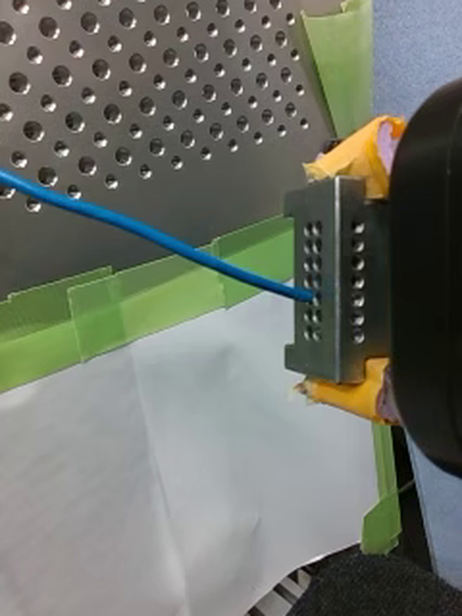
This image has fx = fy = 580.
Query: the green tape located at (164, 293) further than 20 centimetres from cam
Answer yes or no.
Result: Yes.
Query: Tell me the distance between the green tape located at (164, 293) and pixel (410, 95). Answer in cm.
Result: Somewhere around 27.7 centimetres.
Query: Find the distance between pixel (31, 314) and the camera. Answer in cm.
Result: Depth: 27.4 centimetres.
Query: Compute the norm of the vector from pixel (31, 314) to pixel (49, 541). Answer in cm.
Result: I'd say 12.6 centimetres.
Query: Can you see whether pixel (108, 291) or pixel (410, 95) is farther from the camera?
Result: Pixel (410, 95) sits farther back.
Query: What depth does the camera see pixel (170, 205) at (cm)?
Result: About 31.2 centimetres from the camera.
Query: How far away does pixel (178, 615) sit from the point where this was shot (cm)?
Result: The camera is 40.3 centimetres from pixel (178, 615).
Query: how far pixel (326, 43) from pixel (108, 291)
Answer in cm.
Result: About 20.5 centimetres apart.
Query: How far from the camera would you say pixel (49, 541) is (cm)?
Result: Close to 31.3 centimetres.
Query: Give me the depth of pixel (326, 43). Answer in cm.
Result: Depth: 35.4 centimetres.
